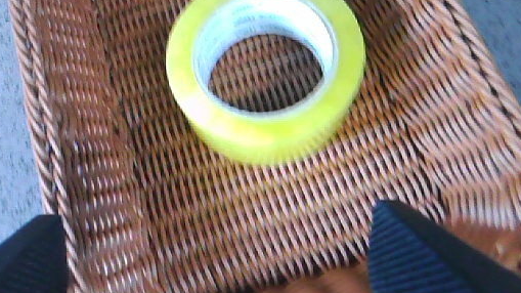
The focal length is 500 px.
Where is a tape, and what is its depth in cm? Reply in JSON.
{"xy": [288, 4], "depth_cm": 29.8}
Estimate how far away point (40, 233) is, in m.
0.098
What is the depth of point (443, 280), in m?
0.082
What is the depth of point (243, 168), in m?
0.313
